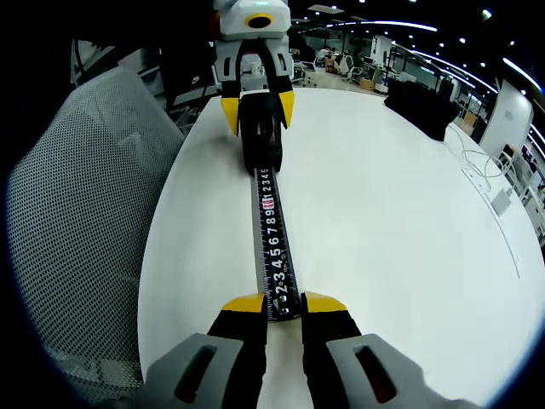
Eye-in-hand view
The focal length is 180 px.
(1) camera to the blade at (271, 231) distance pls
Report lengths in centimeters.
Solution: 15
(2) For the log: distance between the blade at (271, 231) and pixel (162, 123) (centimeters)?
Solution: 28
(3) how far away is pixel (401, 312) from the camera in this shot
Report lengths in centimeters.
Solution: 11
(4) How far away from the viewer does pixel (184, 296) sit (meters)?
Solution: 0.12
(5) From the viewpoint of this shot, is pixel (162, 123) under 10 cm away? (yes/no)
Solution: No
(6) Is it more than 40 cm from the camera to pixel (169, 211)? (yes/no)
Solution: No
